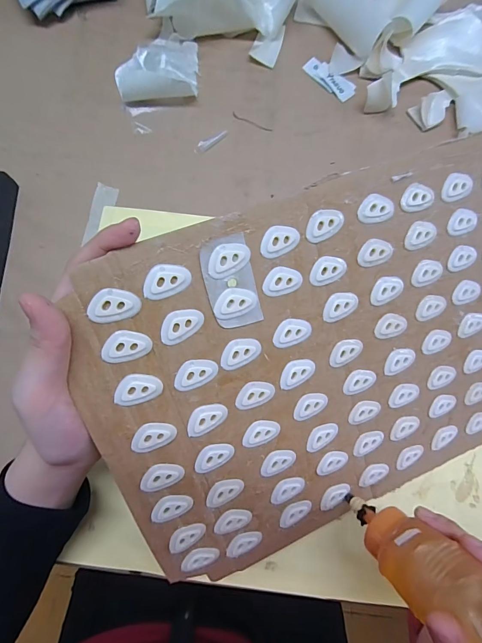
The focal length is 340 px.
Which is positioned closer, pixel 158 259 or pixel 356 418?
pixel 158 259

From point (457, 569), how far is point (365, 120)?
39.5 centimetres

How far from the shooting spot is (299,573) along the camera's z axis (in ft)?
0.887

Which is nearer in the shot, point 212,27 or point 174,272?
point 174,272

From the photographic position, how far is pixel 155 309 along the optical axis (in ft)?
0.614

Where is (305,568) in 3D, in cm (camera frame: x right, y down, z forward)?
(5.2, 19.8, 27.2)

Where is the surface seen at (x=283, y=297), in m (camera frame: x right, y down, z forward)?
(0.026, -0.015, 0.209)

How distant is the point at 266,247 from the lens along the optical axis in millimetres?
199

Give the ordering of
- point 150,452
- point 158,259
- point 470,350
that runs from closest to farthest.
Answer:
1. point 158,259
2. point 150,452
3. point 470,350

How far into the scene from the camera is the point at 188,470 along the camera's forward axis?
0.213 meters

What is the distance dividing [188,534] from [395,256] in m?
0.229

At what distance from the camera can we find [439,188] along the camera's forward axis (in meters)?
0.226

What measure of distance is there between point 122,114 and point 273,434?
14.21 inches

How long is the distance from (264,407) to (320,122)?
1.029ft

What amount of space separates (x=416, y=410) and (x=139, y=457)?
20.4cm

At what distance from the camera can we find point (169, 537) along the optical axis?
22.1 centimetres

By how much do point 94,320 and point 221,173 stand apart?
235 millimetres

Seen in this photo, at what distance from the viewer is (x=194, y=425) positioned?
0.206 m

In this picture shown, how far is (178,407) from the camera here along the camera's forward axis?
203mm

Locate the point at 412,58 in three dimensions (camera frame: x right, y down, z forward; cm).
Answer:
(18.9, -28.9, 37.2)

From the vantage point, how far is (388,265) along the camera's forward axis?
225 millimetres

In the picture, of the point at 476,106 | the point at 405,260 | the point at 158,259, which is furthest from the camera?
the point at 476,106

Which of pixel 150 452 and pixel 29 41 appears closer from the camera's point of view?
pixel 150 452
